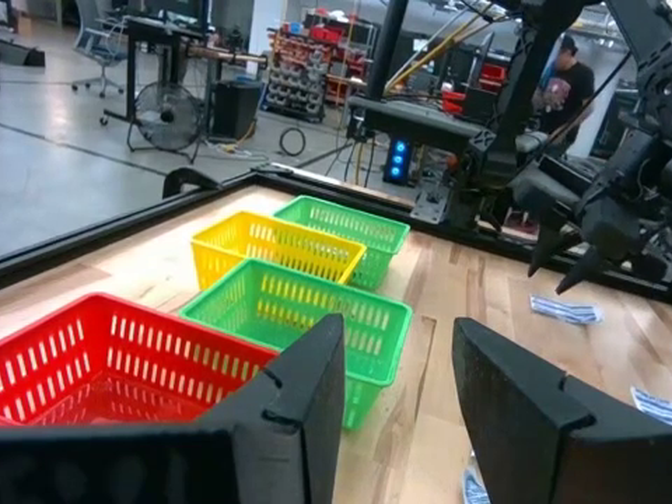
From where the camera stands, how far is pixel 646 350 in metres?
0.525

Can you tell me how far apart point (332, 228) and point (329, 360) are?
1.779 ft

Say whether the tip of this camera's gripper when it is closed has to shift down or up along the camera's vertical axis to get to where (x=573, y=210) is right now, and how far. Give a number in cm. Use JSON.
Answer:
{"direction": "up", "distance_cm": 6.7}

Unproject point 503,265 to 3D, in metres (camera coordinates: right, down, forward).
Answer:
(0.260, 0.021, 0.690)

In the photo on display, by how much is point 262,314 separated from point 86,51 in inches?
185.76

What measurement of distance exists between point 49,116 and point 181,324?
155.58 inches

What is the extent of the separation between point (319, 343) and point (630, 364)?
533 mm

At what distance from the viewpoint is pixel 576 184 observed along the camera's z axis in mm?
526

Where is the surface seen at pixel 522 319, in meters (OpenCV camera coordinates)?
(0.228, 0.083, 0.538)

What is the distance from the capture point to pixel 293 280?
16.28 inches

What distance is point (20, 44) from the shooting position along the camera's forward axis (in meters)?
4.207

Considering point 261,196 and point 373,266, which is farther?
point 261,196

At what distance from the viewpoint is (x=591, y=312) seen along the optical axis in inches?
23.23

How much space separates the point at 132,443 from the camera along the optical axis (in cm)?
3.6

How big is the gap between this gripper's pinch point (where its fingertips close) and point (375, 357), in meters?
0.299

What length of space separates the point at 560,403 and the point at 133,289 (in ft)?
1.474

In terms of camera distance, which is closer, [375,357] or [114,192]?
[375,357]

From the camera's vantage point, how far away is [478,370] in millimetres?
86

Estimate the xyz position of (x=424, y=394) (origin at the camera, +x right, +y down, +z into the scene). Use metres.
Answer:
(0.077, 0.123, 0.386)

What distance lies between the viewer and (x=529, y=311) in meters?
0.566

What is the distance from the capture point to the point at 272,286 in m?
0.422

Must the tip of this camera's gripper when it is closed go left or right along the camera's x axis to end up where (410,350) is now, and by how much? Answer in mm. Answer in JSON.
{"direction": "right", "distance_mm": 57}

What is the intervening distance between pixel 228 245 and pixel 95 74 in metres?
4.772

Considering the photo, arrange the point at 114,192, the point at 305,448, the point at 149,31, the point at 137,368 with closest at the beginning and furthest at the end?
the point at 305,448 < the point at 137,368 < the point at 114,192 < the point at 149,31

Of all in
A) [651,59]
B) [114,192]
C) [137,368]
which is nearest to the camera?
[137,368]

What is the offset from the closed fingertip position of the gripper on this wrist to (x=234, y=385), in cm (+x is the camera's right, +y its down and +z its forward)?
(-8.5, 7.1, 20.4)
